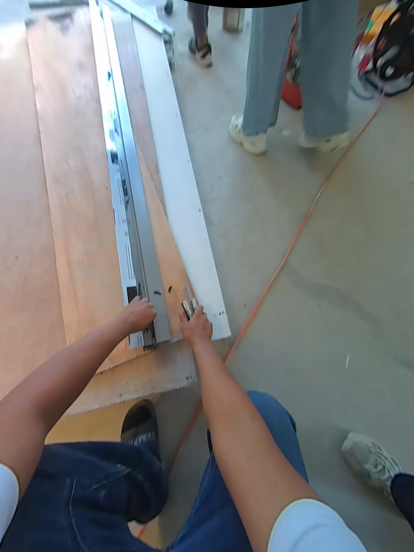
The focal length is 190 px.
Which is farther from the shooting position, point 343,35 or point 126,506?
point 343,35

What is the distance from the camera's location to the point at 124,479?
1.321ft

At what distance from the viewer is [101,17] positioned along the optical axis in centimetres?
128.4

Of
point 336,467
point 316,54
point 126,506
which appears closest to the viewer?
point 126,506

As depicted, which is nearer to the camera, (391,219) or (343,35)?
(343,35)

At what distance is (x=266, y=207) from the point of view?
0.89 metres

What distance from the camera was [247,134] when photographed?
3.180 ft

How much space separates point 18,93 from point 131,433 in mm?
1772

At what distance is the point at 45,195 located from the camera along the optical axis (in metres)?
0.83

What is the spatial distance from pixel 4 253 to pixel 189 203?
0.74 m

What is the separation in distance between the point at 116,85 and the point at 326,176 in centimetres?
120.8

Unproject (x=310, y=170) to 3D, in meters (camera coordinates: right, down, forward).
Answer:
(0.507, -0.519, 0.946)

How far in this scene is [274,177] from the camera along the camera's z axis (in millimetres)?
972

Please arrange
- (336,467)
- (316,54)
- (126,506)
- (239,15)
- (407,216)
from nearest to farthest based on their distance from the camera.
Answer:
(126,506) → (336,467) → (316,54) → (407,216) → (239,15)

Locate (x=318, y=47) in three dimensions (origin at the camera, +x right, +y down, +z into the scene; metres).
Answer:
(0.397, -0.815, 0.685)

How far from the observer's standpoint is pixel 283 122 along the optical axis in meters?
1.11

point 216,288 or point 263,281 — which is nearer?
point 216,288

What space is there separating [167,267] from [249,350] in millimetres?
424

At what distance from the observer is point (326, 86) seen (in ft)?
2.46

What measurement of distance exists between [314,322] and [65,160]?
1.29 metres

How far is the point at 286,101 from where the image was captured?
3.695 feet

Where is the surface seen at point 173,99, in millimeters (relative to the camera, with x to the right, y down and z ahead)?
(-182, -967, 1056)

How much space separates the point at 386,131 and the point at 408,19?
582mm
